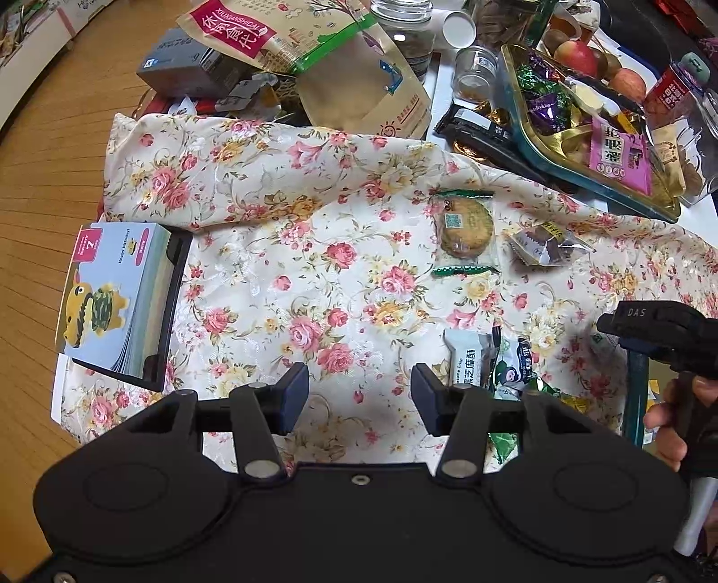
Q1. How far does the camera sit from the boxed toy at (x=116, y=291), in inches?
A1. 9.4 inches or so.

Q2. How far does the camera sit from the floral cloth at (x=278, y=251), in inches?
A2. 11.7 inches or so.

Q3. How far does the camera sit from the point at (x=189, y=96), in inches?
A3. 11.7 inches or so.

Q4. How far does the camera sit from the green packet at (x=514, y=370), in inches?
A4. 9.7 inches or so.

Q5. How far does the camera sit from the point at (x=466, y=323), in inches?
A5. 11.3 inches or so.

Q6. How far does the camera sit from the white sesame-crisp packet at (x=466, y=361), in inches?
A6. 10.2 inches or so.

